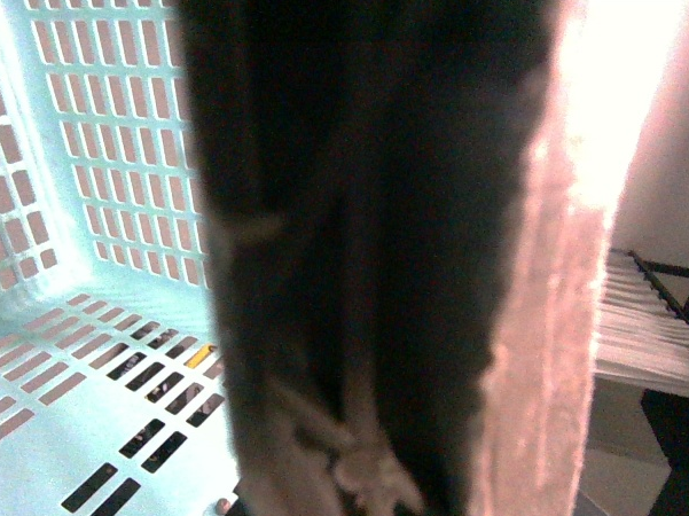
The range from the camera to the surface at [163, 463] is 22 cm.
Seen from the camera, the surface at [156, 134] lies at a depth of 27 cm.
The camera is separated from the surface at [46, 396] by 25 cm.
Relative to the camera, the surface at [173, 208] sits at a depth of 28 cm.
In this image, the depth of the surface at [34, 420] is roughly 23 cm.
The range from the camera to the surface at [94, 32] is 25 cm.
